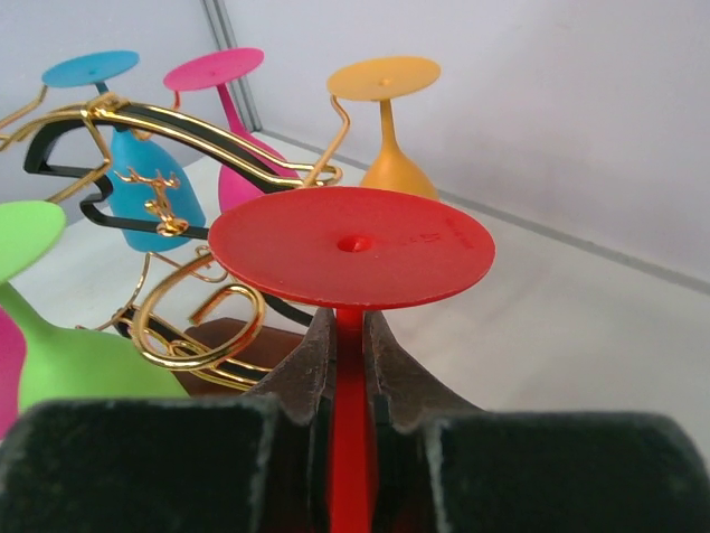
> Compute the depth of the surface at (x=521, y=236) in camera coordinates.
Roughly 563 millimeters
> How much distance separates the camera from the surface at (x=229, y=119)?
Roughly 358 millimeters
> the depth at the surface at (x=56, y=312)?
Roughly 571 millimeters
